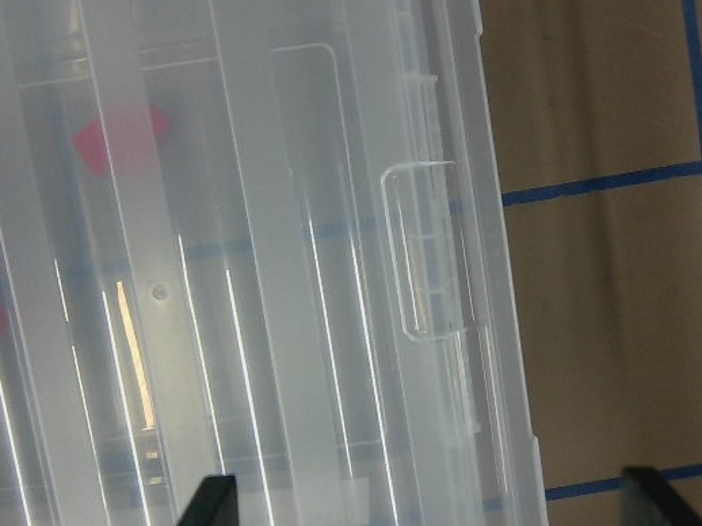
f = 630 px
Taking 35 inches as the threshold, is pixel (637, 214) beyond it from the camera? No
Estimate the camera's range to pixel (671, 71). 18.3 inches
What's the camera depth reading for pixel (573, 41)? 18.3 inches
please estimate depth for pixel (545, 369) 19.4 inches
depth from camera for pixel (620, 155) 18.6 inches
What's the distance from my viewpoint to pixel (666, 175)? 18.7 inches
What's the camera depth reading for pixel (561, 519)? 19.9 inches
